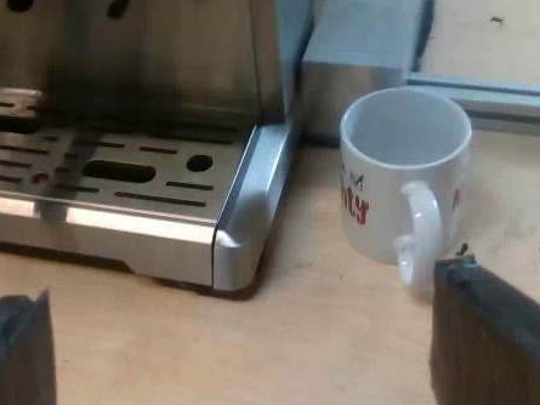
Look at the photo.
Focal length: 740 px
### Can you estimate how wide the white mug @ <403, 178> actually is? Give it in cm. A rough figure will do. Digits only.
8

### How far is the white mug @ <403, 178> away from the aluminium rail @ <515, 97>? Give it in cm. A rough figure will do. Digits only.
19

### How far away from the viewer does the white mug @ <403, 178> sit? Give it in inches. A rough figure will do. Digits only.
18

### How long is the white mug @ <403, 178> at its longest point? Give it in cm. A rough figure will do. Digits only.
12

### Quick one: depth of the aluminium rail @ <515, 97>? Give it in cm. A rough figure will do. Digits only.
58

